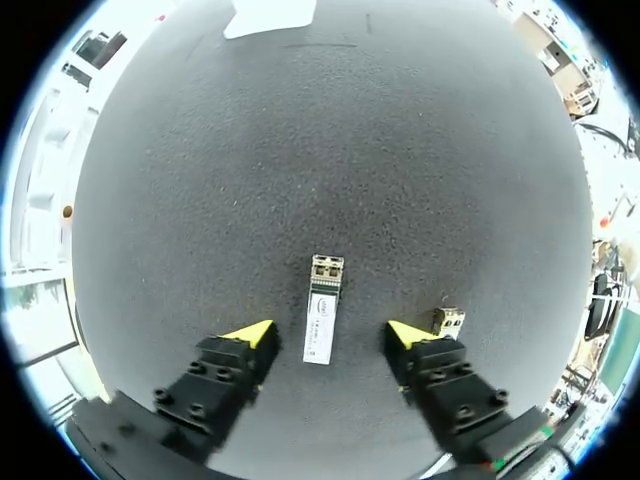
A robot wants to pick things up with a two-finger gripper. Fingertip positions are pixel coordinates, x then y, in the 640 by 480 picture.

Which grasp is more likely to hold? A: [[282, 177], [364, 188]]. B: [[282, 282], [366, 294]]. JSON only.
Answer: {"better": "B", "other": "misses"}

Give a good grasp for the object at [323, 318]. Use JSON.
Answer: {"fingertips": [[285, 308], [358, 317]]}

